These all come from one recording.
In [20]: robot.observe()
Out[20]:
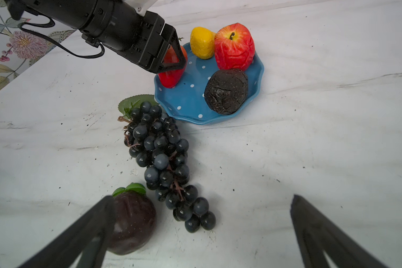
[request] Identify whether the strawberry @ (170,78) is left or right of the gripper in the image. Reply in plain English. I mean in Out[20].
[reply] To line up with the strawberry @ (170,78), the gripper must shift left.
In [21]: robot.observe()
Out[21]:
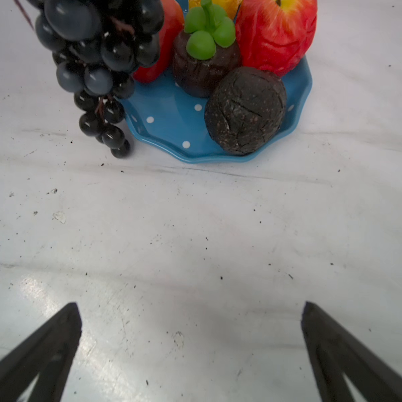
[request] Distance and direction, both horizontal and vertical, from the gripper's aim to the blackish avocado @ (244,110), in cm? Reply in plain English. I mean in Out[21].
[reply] Lining up the fingers on the blackish avocado @ (244,110) means moving them 3.6 cm right and 6.5 cm up.
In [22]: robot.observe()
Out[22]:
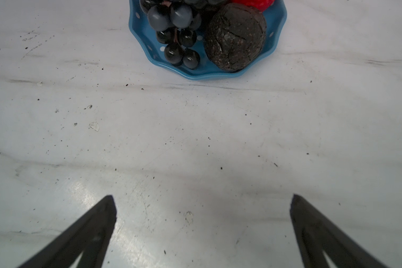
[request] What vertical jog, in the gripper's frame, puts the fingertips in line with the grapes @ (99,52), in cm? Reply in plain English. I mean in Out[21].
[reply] The up/down offset of the grapes @ (99,52) from the tool axis, in the gripper's own frame, is 9.8 cm up.
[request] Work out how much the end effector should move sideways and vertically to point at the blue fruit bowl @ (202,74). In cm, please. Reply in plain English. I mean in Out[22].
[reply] Aiming the tool tip at the blue fruit bowl @ (202,74) without moving forward requires 0.2 cm left and 3.0 cm up.
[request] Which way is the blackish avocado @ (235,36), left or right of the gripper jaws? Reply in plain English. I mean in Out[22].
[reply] To grasp the blackish avocado @ (235,36), the jaws have to slide right.
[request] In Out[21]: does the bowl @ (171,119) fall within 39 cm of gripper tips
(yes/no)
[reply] Yes.
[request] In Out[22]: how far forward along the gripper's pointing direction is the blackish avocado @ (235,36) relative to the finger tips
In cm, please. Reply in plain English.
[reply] In the gripper's forward direction, the gap from the tips to the blackish avocado @ (235,36) measures 10.9 cm.
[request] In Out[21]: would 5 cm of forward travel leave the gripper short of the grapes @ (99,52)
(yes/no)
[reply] Yes.
